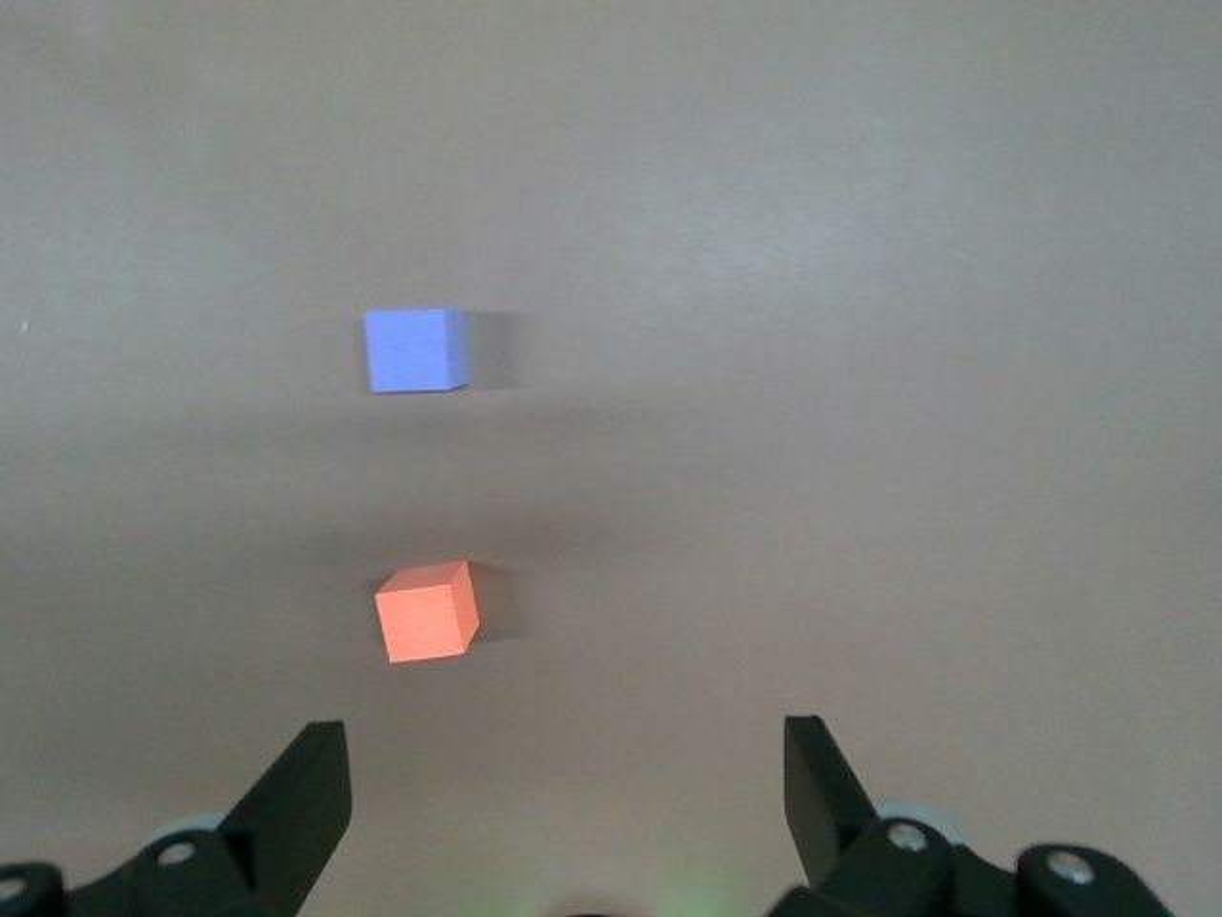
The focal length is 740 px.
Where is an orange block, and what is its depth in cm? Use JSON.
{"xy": [426, 602], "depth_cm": 58.7}
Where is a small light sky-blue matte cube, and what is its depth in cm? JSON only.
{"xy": [413, 344], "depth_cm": 54.4}
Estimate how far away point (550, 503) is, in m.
0.628
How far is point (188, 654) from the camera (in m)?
0.662
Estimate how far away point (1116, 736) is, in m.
0.656
